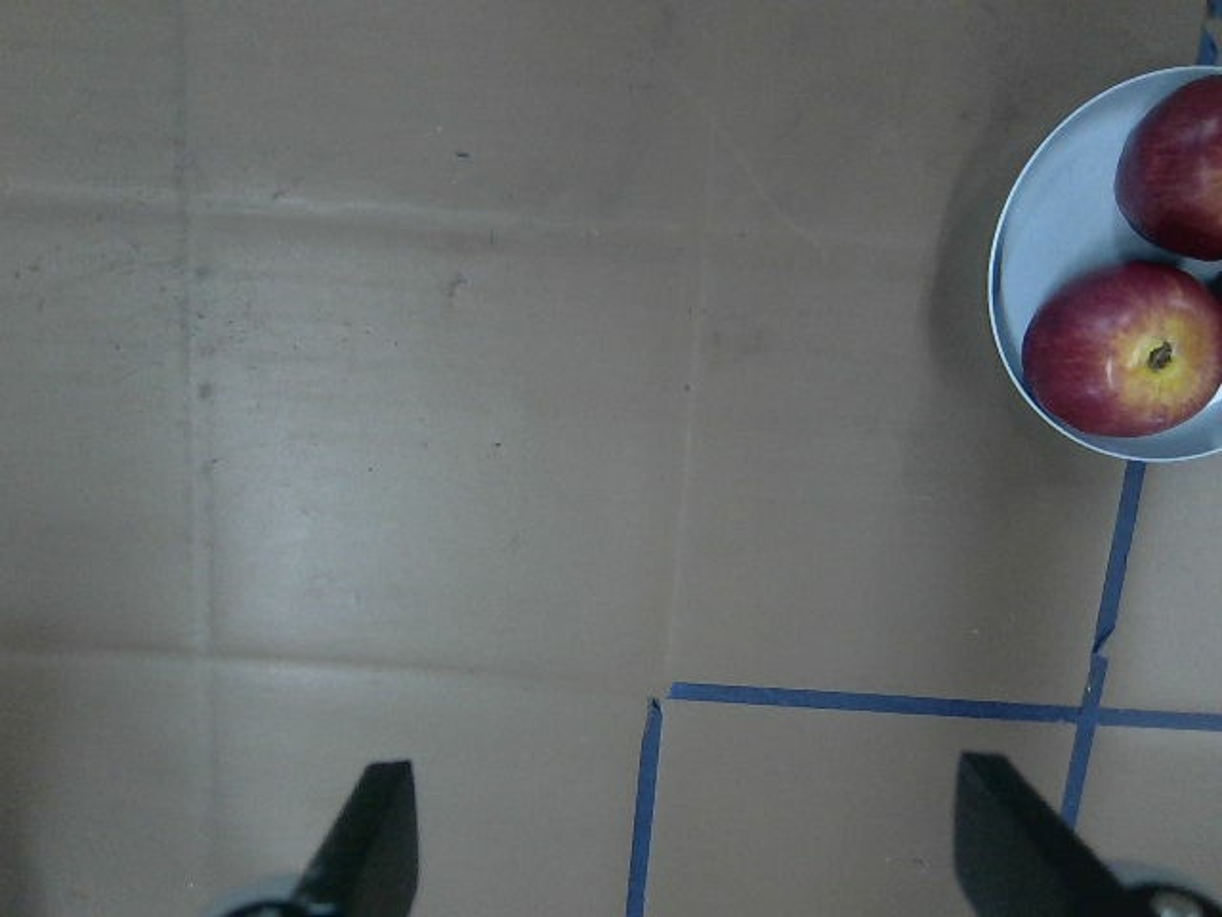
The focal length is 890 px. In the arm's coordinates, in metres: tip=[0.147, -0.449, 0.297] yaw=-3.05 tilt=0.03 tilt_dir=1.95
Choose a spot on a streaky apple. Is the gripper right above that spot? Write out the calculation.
Streaky apple: pixel (1121, 352)
Spot straight below the gripper: (638, 498)
Gap right in the image ≈ 0.205 m
Gap up in the image ≈ 0.070 m
Image right, in the arm's axes = (cos(yaw), sin(yaw)) = (cos(-3.05), sin(-3.05)) = (-0.996, -0.091)
Image up, in the arm's axes = (-sin(yaw), cos(yaw)) = (0.091, -0.996)
Move = gap right × image right + gap up × image up = 0.205 × (-0.996, -0.091) + 0.070 × (0.091, -0.996) = (-0.198, -0.088) m
Target = tip + move = (0.147, -0.449) + (-0.198, -0.088) = (-0.051, -0.537) m
Distance to move = √((-0.198)² + (-0.088)²) = 0.217 m
Lined up (within 0.02 m)? 0.217 ≥ 0.02, so no
